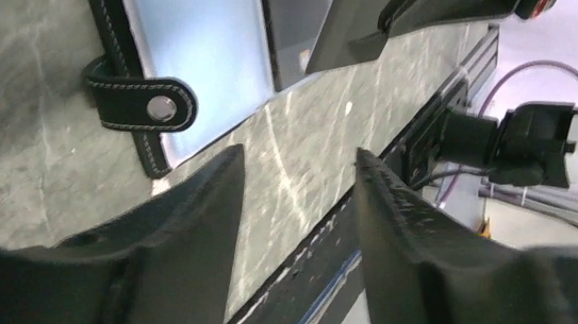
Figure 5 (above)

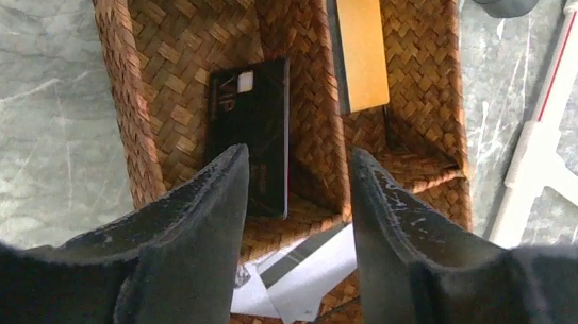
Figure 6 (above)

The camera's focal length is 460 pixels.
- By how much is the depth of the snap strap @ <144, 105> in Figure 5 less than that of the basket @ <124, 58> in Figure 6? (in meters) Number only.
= 0.029
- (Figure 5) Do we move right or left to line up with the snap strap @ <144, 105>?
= left
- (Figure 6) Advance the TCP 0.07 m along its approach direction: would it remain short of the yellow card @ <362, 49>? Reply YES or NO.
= YES
